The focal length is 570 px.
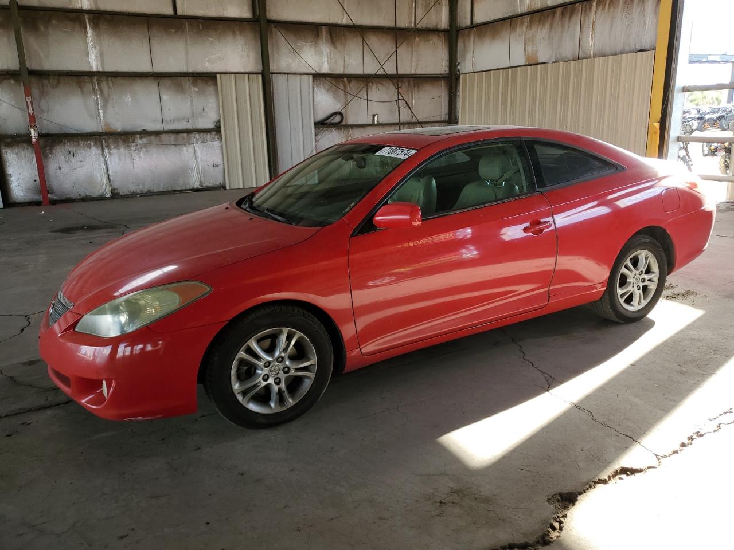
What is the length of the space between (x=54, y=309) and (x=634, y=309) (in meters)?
3.69

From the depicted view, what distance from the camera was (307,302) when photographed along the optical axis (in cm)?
282

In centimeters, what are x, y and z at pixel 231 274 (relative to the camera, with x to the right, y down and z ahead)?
(-63, 0, 268)

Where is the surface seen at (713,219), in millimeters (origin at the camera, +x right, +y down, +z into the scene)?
(2621, -423, 4348)

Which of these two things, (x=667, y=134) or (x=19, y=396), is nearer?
(x=19, y=396)

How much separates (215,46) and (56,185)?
448 cm

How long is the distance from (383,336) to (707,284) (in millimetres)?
3587

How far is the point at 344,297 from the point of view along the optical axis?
288cm

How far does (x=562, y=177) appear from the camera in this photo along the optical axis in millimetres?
3656

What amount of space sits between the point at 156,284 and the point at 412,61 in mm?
13592

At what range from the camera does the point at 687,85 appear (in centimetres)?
1030

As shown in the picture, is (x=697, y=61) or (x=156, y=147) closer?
(x=697, y=61)

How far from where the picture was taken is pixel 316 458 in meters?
2.65

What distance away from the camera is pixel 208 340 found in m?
2.62

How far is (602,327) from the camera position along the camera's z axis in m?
4.09

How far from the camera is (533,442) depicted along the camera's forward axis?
2.72 m

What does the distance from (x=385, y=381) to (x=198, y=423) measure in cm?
107

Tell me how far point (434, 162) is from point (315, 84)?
37.5 feet

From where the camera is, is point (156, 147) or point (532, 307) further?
point (156, 147)

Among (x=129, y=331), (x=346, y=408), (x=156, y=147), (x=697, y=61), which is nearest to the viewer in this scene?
(x=129, y=331)

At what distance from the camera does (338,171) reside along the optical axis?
3564mm

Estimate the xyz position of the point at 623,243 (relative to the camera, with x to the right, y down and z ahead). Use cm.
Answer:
(171, -21, 382)

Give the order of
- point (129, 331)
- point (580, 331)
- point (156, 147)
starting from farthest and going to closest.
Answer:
point (156, 147)
point (580, 331)
point (129, 331)
